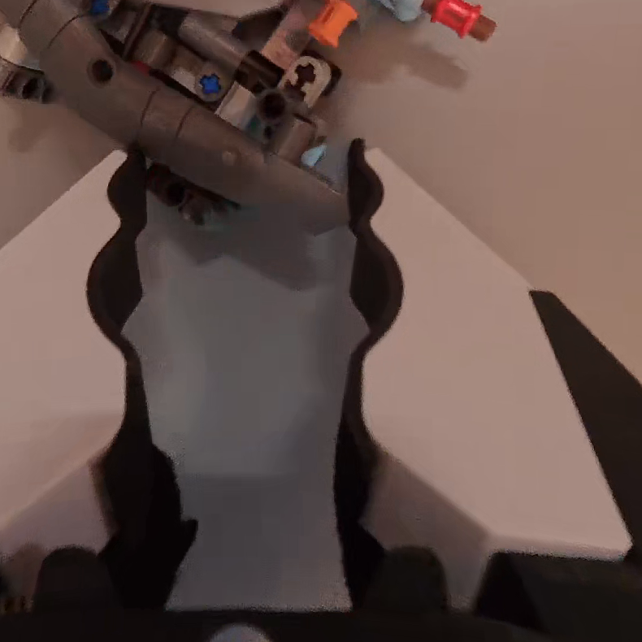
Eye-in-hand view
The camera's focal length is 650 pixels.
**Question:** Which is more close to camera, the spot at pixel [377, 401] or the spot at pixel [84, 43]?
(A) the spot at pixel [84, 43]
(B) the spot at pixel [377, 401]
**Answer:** B

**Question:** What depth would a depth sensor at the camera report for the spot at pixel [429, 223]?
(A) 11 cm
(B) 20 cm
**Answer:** A

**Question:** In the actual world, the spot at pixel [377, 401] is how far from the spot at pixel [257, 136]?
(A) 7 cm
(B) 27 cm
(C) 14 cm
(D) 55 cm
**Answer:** A

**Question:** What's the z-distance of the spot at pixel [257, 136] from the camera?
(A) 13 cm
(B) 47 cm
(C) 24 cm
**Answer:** A

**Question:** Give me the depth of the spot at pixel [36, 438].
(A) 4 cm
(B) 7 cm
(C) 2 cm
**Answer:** B

